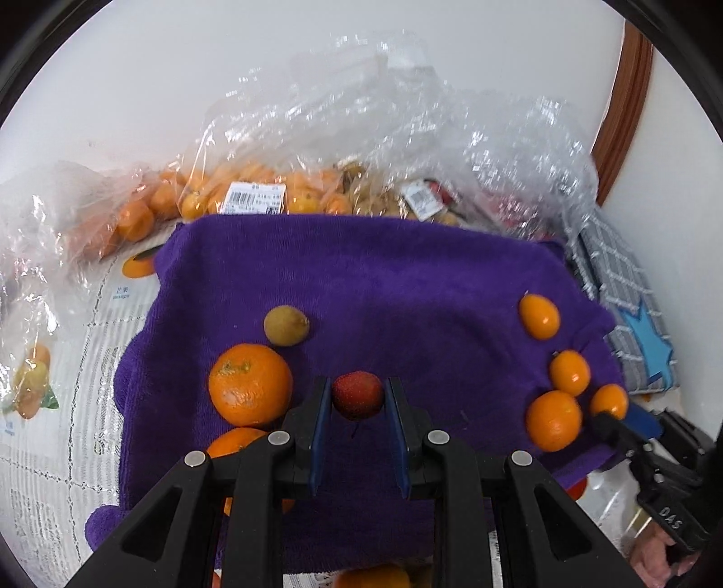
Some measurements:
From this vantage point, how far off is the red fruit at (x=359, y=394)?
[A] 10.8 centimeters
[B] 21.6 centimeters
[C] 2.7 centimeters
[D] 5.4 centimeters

[A]

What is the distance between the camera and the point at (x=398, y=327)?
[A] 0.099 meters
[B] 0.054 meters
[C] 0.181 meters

[C]

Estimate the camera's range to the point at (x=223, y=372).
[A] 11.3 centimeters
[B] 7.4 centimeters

[A]

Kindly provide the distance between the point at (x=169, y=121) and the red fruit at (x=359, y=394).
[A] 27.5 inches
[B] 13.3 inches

[B]

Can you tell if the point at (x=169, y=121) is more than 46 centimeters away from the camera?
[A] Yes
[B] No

[B]

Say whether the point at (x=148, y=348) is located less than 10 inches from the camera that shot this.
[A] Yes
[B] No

[A]

